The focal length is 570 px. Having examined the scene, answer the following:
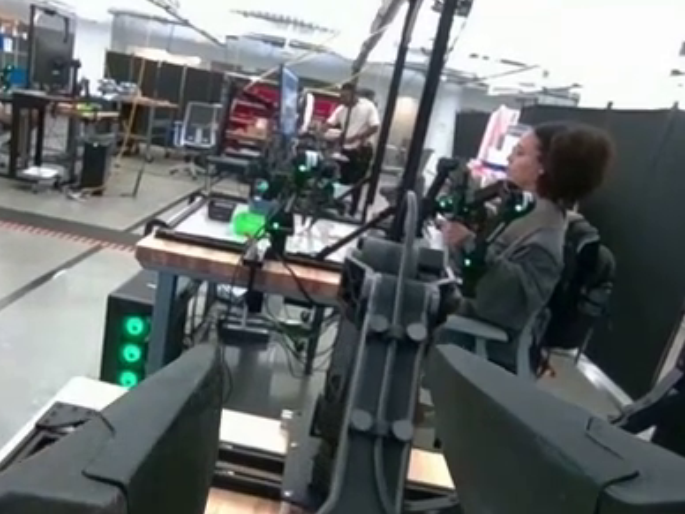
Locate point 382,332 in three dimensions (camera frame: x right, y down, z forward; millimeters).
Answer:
(25, 49, 373)

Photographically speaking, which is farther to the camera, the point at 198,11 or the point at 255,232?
the point at 198,11

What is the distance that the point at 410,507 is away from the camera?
707 millimetres

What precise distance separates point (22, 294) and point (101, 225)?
1.832 m

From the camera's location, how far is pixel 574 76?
501.4 cm

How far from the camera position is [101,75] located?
5515 millimetres

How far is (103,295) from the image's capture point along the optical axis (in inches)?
137.23

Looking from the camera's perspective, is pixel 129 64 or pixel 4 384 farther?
pixel 129 64

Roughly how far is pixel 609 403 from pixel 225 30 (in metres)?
4.471

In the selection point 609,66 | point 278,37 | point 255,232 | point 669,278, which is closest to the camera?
point 255,232

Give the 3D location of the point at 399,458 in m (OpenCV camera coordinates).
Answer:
(0.032, 0.116, 0.332)

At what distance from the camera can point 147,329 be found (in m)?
2.178

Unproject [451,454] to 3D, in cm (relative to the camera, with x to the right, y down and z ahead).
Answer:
(1.8, 3.3, 9.7)

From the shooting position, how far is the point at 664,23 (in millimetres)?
4624

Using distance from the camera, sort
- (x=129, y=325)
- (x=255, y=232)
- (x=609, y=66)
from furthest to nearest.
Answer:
(x=609, y=66)
(x=129, y=325)
(x=255, y=232)

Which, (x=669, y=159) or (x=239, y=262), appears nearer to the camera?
(x=239, y=262)

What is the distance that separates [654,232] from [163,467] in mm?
3852

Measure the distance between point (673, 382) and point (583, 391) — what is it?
10.082 ft

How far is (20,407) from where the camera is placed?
2185 mm

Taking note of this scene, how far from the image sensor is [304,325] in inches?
115.88

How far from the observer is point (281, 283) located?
171.3cm

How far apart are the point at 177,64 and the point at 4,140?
2.123 meters

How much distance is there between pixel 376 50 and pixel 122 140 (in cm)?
280.5
